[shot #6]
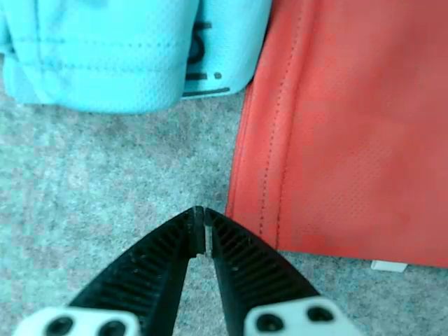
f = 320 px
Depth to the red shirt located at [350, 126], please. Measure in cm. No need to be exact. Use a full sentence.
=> The estimated depth of the red shirt located at [350, 126] from the camera is 12 centimeters.
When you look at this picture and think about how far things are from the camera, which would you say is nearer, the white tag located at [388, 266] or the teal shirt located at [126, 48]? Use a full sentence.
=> Comparing how far the white tag located at [388, 266] and the teal shirt located at [126, 48] are from the camera, the nearer is the teal shirt.
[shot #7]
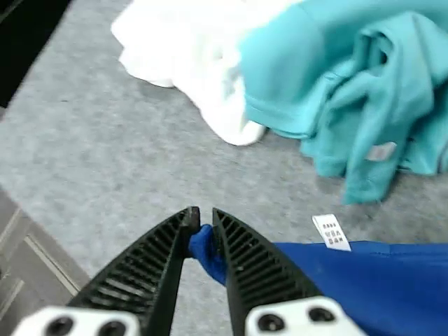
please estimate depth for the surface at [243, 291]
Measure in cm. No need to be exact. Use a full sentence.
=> The distance between the lens and the surface at [243, 291] is 9 centimeters.
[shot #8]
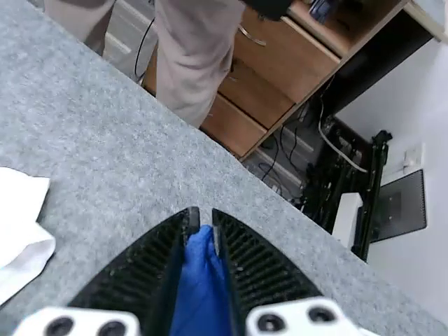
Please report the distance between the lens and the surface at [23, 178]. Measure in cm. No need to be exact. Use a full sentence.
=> Seen from the camera, the surface at [23, 178] lies at a depth of 27 centimeters.
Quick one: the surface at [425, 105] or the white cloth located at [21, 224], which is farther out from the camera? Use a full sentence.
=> Comparing the surface at [425, 105] and the white cloth located at [21, 224], the more distant object is the surface at [425, 105].
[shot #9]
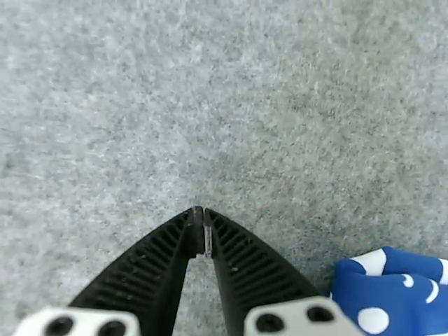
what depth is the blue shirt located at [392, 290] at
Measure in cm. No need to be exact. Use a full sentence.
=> The z-distance from the camera to the blue shirt located at [392, 290] is 13 centimeters.
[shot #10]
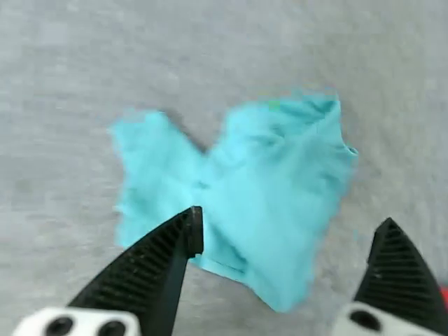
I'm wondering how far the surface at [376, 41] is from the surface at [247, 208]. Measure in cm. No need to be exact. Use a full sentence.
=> A string stretched from the surface at [247, 208] to the surface at [376, 41] would measure 20 centimeters.
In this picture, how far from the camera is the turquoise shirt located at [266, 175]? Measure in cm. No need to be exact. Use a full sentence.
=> By my estimate, the turquoise shirt located at [266, 175] is 27 centimeters from the camera.
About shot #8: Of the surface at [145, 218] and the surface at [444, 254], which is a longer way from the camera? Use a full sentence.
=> Comparing the surface at [444, 254] and the surface at [145, 218], the more distant object is the surface at [444, 254].
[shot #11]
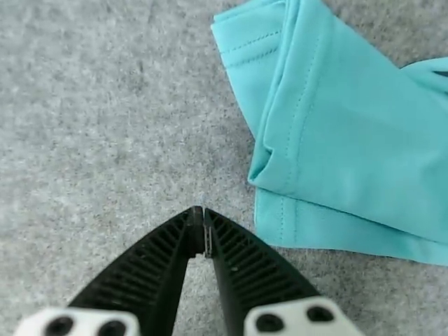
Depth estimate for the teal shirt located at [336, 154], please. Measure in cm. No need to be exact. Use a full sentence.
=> The teal shirt located at [336, 154] sits 15 centimeters from the camera.
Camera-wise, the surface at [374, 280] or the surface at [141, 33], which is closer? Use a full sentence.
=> Comparing the surface at [374, 280] with the surface at [141, 33], the nearer to the camera is the surface at [141, 33].
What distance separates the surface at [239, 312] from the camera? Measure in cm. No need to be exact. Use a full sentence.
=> The camera sees the surface at [239, 312] at a depth of 8 centimeters.
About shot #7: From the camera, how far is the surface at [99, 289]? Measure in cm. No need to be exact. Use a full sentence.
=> The camera sees the surface at [99, 289] at a depth of 9 centimeters.
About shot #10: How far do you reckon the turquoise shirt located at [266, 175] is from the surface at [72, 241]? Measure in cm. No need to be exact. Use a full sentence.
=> Taking depth into account, the turquoise shirt located at [266, 175] and the surface at [72, 241] are 18 centimeters apart.
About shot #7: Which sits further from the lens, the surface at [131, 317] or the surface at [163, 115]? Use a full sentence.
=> Of the surface at [163, 115] and the surface at [131, 317], the one farther from the camera is the surface at [163, 115].
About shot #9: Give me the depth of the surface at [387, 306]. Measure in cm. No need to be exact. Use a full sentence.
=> From where the picture was taken, the surface at [387, 306] is about 12 centimeters away.
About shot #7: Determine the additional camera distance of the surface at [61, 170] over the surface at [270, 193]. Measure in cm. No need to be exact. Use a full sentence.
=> From the camera, the surface at [61, 170] is more distant than the surface at [270, 193] by 10 centimeters.
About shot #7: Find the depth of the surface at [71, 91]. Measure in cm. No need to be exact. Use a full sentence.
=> The distance from the camera to the surface at [71, 91] comes out to 37 centimeters.
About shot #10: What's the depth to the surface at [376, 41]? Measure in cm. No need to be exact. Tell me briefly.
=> The camera depth at the surface at [376, 41] is 30 centimeters.
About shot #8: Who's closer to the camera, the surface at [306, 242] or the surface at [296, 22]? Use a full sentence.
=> Weighing the surface at [306, 242] against the surface at [296, 22] for camera distance, the nearer is the surface at [306, 242].
